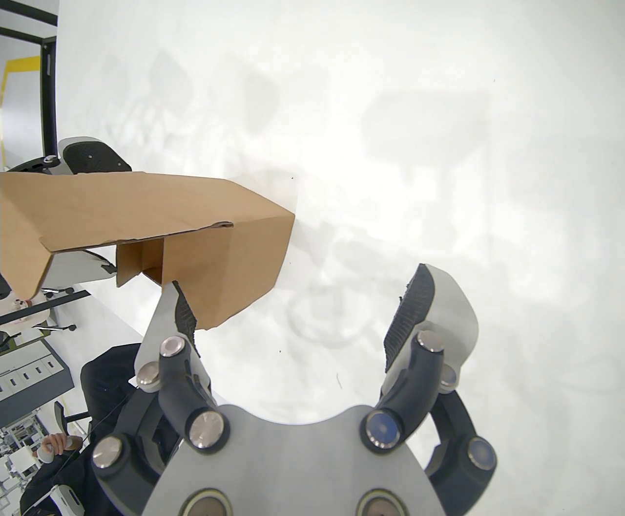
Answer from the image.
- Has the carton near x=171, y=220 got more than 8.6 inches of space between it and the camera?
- No
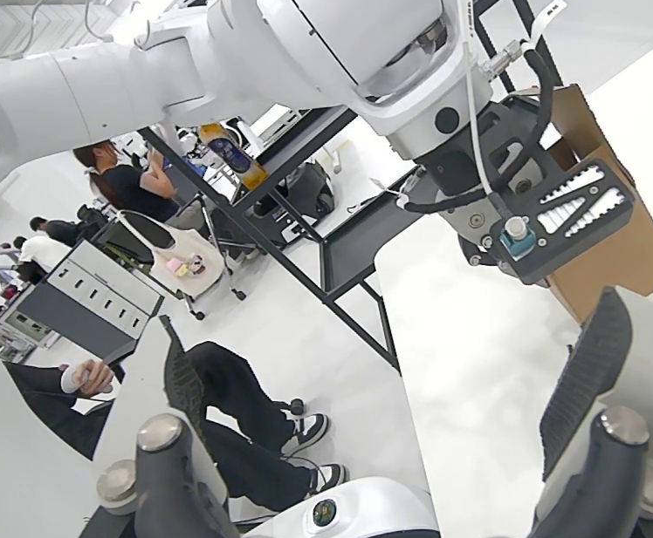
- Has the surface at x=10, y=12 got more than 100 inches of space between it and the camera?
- Yes
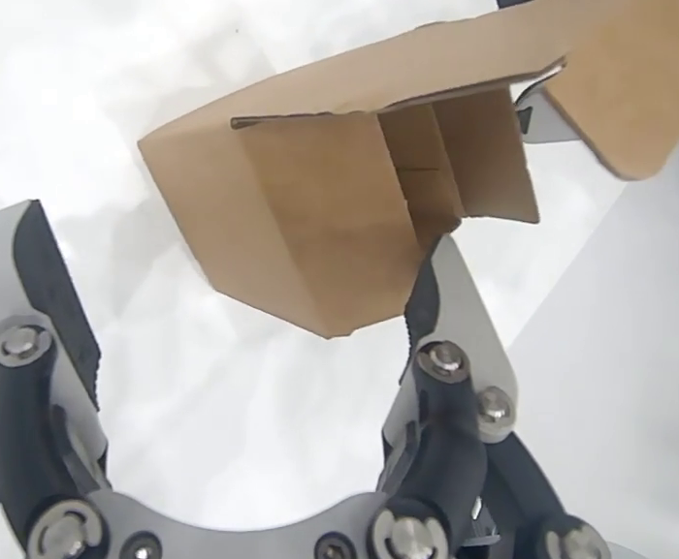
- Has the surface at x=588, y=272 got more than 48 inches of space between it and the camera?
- Yes
